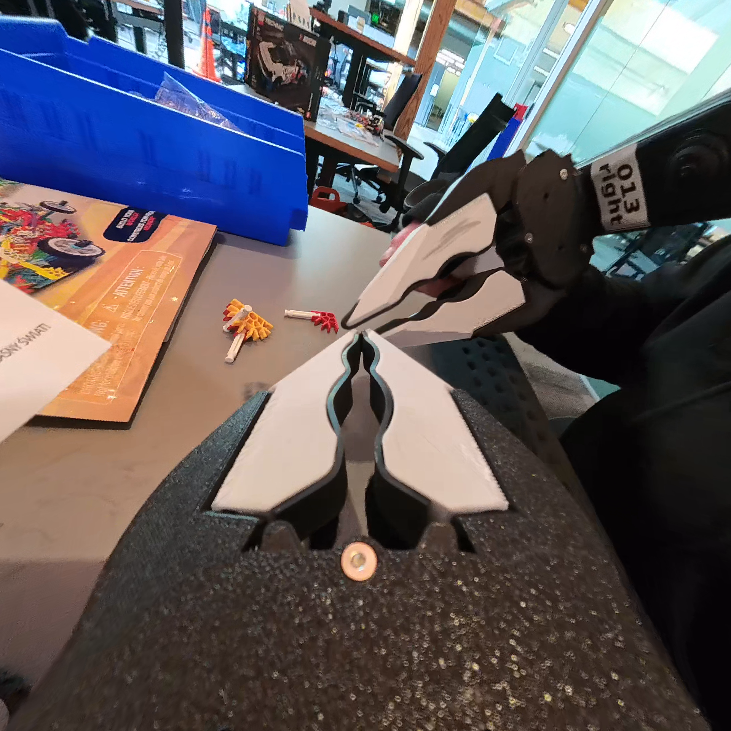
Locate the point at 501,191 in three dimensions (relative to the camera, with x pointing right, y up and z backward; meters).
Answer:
(0.073, 0.093, -0.164)

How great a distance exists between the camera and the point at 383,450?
2.99 inches

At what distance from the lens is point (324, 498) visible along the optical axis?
6.9 cm

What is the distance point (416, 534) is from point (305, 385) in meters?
0.052

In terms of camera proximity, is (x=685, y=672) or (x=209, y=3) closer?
(x=685, y=672)

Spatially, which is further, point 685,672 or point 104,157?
point 104,157

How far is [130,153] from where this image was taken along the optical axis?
0.280m

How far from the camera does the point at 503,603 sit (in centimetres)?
4.6

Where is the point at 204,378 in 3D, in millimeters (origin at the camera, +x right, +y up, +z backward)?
(-110, -9, -209)

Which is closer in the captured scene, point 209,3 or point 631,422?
point 631,422

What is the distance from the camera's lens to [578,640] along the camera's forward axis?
0.043m

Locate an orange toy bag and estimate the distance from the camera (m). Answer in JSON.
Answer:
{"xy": [99, 296], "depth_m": 0.207}

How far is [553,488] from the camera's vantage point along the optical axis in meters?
0.067

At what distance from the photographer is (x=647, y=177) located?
0.142 meters

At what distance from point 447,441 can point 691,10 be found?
550.0 cm

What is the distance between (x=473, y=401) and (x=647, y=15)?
550.8 cm

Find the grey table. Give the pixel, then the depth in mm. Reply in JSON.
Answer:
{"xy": [118, 474], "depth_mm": 155}

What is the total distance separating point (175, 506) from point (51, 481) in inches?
5.40

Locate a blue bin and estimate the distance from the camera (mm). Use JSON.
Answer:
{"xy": [138, 158], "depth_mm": 284}

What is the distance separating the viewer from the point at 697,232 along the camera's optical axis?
2.599m

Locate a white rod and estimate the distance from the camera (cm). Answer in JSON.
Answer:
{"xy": [235, 348], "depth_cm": 22.9}
